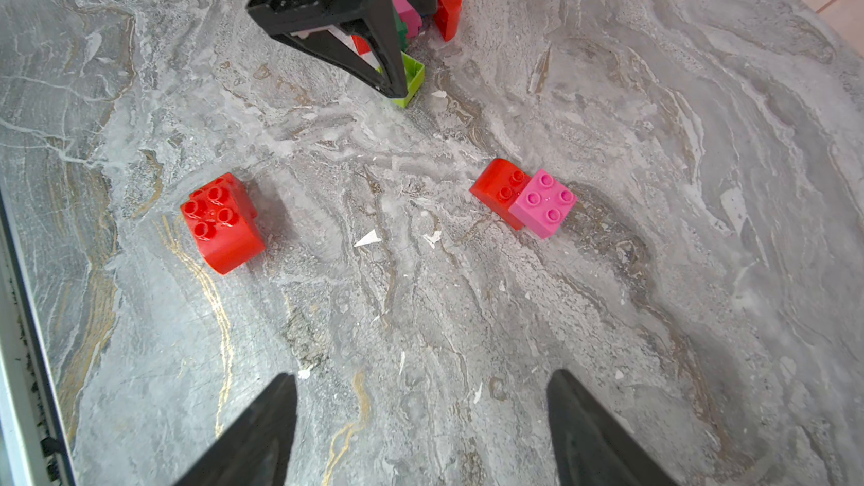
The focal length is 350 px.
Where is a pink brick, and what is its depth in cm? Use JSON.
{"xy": [543, 205], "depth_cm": 23.7}
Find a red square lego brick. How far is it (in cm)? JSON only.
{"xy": [220, 213], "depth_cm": 22.5}
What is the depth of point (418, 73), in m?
0.281
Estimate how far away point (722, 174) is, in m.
0.291
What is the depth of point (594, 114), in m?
0.304
